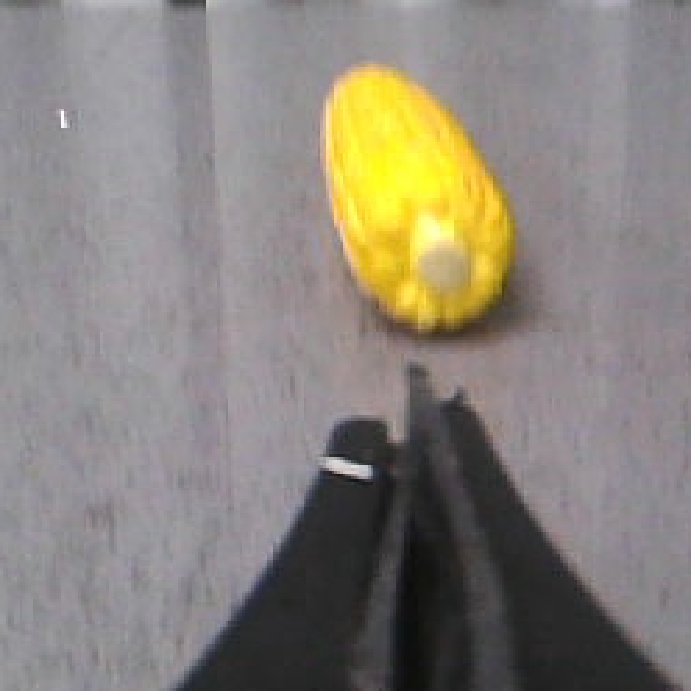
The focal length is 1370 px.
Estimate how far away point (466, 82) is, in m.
0.649
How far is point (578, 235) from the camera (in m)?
0.473
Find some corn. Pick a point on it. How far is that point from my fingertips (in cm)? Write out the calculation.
Where the fingertips would meet: pixel (421, 519), depth ≈ 11.7 cm
Corn: pixel (416, 196), depth ≈ 39.4 cm
Ahead = object depth − fingertip depth = 39.4 − 11.7 = 27.7 cm
Right of the fingertips ≈ 0.6 cm
Down from the fingertips ≈ -1.7 cm
Total distance = √(ahead² + right² + down²) = √(27.7² + 0.6² + (-1.7)²) = 27.8 cm
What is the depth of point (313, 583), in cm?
8.5
